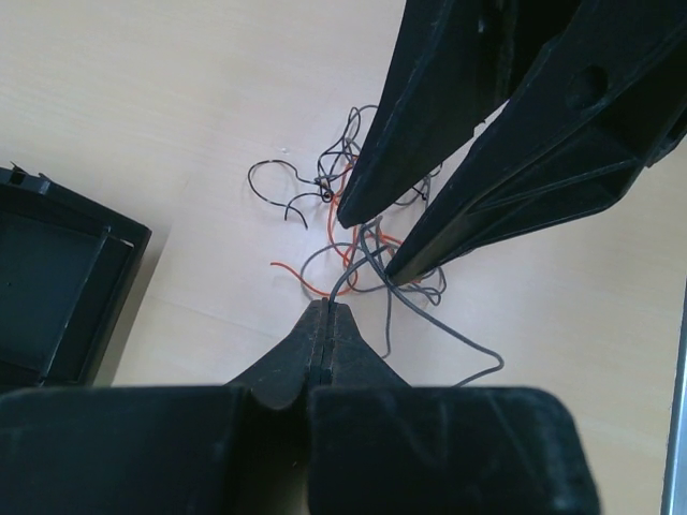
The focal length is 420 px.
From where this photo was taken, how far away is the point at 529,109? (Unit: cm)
9.6 cm

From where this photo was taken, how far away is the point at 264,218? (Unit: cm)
31.7 cm

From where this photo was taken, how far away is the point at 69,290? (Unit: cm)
29.0 cm

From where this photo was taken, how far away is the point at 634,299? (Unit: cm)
32.1 cm

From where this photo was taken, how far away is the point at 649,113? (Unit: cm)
10.4 cm

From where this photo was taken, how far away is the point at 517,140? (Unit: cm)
10.1 cm

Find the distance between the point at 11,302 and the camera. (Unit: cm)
28.6 cm

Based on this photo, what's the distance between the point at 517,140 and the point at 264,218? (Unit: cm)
24.0 cm

